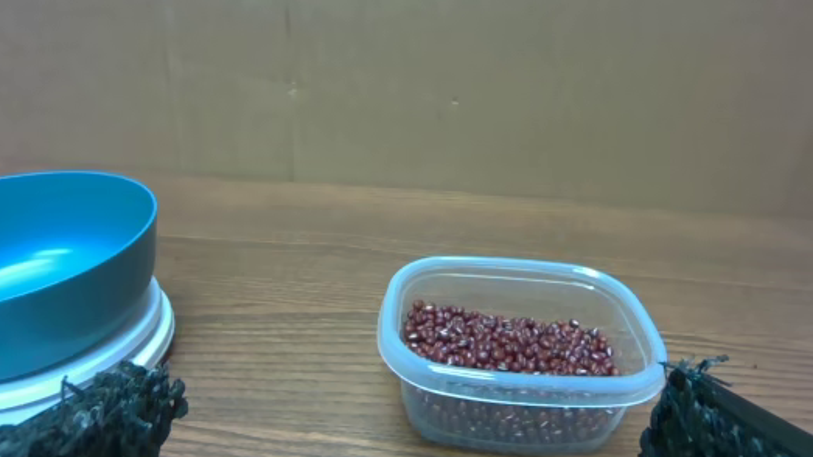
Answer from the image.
Question: State the lateral offset of the teal bowl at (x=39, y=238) with respect to the gripper tips. [inches] Spell it out.
Answer: eleven inches to the left

